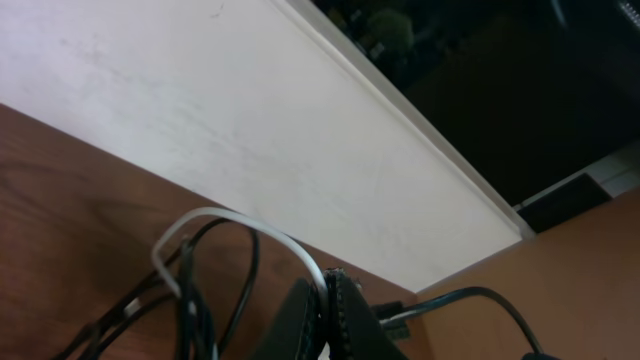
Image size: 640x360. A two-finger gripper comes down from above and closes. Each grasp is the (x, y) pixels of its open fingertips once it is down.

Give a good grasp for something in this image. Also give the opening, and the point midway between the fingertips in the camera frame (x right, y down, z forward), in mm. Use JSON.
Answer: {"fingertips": [[168, 246], [199, 257]], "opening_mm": 54, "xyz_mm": [-217, 112, 509]}

